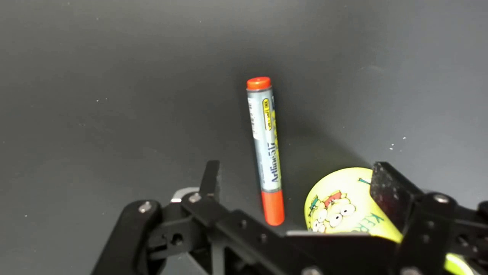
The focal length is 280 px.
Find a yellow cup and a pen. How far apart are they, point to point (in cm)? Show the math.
Yellow cup: at (339, 210), depth ≈ 20.2 cm
Pen: at (268, 149), depth ≈ 21.9 cm
Difference in the image plane ≈ 6.6 cm
Depth difference = 21.9 - 20.2 = 1.7 cm
Total distance = √(difference in the image plane² + depth difference²) = √(6.6² + 1.7²) = 6.8 cm
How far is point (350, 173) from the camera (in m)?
0.235
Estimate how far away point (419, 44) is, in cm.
20.4
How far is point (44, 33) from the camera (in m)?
0.210
